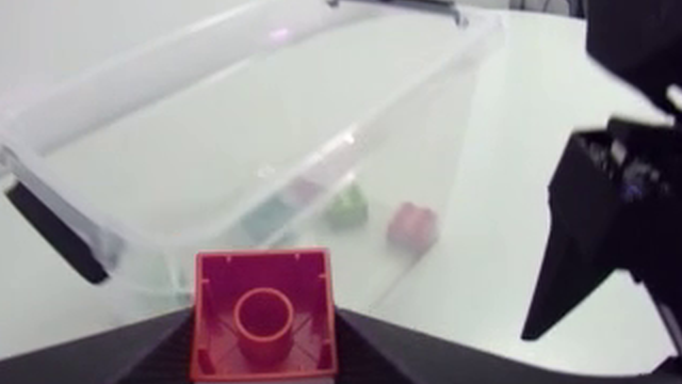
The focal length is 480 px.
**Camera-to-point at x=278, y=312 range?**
10.4 cm

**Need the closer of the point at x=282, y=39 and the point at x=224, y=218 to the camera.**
The point at x=224, y=218

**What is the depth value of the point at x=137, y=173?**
30.0 cm

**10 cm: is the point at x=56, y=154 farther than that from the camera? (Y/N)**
Y

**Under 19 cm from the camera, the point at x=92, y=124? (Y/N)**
N

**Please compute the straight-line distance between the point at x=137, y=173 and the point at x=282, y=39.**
16.4 cm

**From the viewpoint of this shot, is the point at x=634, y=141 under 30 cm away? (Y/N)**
Y

